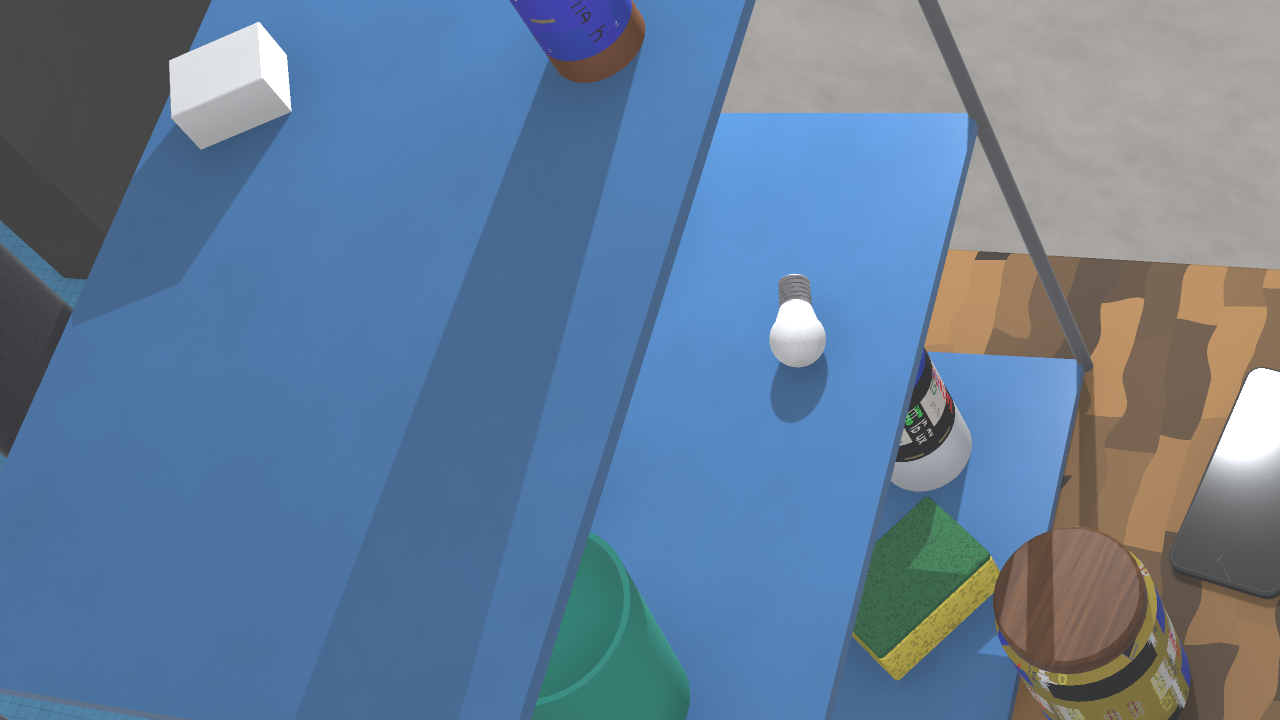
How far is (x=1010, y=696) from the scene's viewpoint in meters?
1.25

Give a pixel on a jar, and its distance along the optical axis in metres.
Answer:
[1089, 630], 1.123 metres

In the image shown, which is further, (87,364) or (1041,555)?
(1041,555)

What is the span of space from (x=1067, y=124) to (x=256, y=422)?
3.312ft

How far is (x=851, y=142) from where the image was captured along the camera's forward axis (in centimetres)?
116.2

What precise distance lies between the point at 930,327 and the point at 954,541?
19.2 centimetres

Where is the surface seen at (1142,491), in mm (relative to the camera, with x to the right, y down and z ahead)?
(303, 79, 1292)

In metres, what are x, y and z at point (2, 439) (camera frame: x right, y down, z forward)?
(-0.306, 0.038, 1.029)

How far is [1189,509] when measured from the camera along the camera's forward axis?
1.27 m

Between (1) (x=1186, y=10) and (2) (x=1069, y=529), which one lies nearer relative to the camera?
(2) (x=1069, y=529)

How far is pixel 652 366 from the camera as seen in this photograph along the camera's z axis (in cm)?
113.6

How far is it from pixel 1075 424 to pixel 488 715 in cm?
67.2

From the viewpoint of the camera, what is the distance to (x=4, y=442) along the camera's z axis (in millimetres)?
1031

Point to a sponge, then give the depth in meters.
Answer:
(920, 587), 1.262 meters

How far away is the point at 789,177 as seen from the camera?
1.17m

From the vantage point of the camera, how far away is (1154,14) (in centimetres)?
155.8

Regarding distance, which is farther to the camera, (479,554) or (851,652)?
(851,652)

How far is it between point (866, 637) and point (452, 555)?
51.7 cm

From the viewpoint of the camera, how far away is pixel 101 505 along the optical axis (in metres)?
0.87
